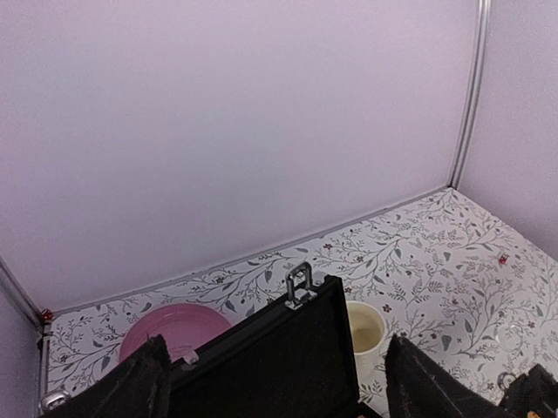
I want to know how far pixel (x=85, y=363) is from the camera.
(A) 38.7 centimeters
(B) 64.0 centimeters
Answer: A
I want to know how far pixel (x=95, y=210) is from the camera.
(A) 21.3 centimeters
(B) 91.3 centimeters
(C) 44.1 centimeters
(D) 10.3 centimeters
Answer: C
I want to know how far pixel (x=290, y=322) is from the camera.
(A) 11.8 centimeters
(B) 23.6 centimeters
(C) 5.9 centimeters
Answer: B
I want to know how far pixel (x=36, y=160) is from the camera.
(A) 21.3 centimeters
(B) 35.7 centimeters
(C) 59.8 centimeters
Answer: B
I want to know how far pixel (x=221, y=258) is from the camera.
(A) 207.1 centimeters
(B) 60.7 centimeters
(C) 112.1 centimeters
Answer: B
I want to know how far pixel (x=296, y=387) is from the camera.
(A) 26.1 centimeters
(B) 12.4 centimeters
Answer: A
